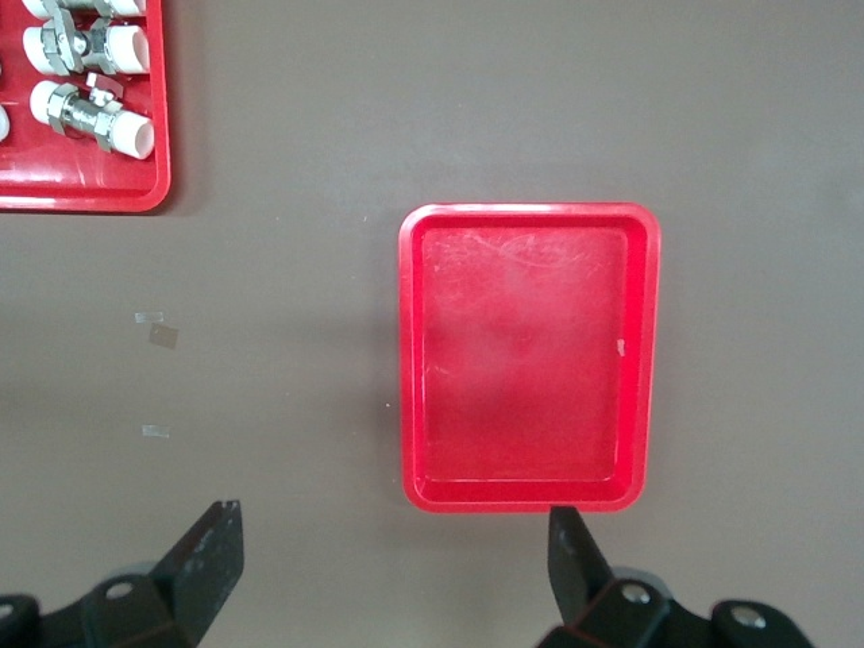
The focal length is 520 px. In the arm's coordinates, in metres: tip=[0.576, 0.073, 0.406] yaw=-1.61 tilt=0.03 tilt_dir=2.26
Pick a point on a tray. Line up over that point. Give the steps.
Tray: pixel (529, 300)
Where the gripper would land: (429, 331)
Offset right in the image ≈ 0.108 m
Offset up in the image ≈ 0.033 m
Image right, in the arm's axes = (cos(yaw), sin(yaw)) = (cos(-1.61), sin(-1.61)) = (-0.039, -0.999)
Image up, in the arm's axes = (-sin(yaw), cos(yaw)) = (0.999, -0.039)
Move = offset right × image right + offset up × image up = 0.108 × (-0.039, -0.999) + 0.033 × (0.999, -0.039) = (0.029, -0.109) m
Target = tip + move = (0.576, 0.073) + (0.029, -0.109) = (0.605, -0.036) m
Distance to move = √(0.029² + (-0.109)²) = 0.113 m
Lined up before the move (within 0.02 m)? 0.113 ≥ 0.02, so no
